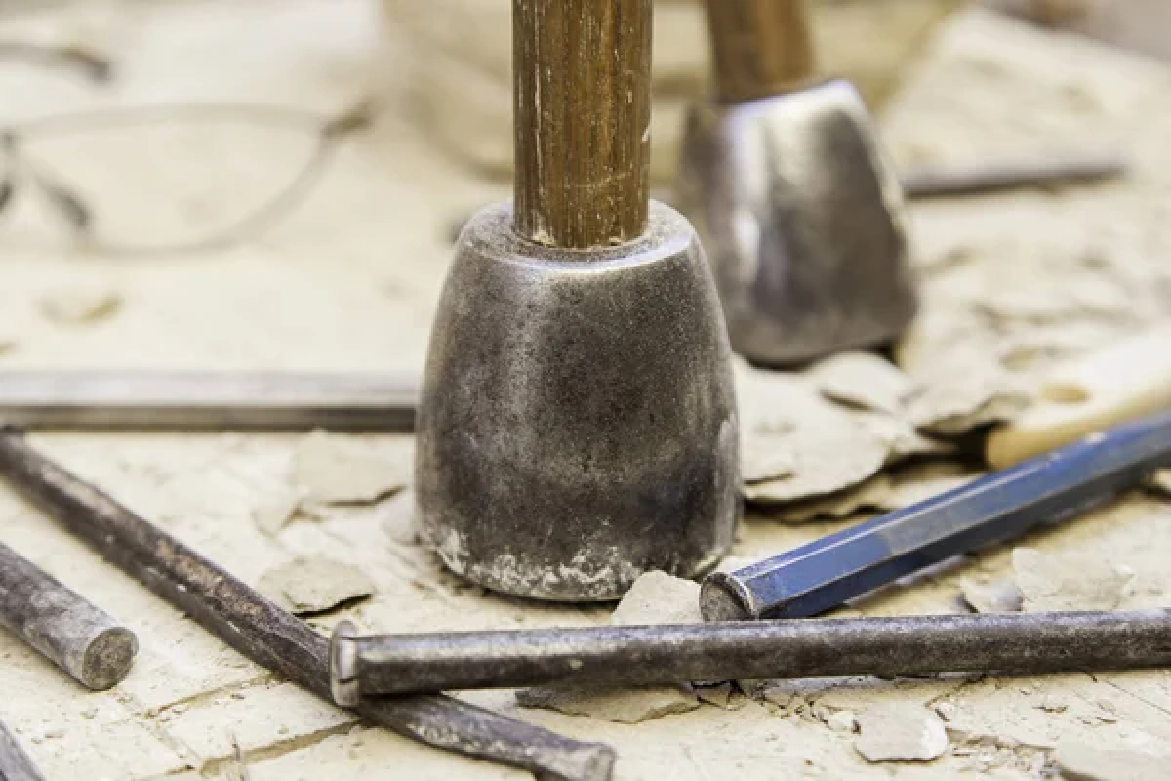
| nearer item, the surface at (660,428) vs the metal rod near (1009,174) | The surface at (660,428). |
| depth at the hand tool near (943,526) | 45.7 cm. |
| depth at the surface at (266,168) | 71.3 cm. |
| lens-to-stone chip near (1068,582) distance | 45.5 cm. |
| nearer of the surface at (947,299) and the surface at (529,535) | The surface at (529,535). |
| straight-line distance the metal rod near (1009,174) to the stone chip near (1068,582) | 27.9 cm. |
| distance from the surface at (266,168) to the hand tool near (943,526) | 32.3 cm. |
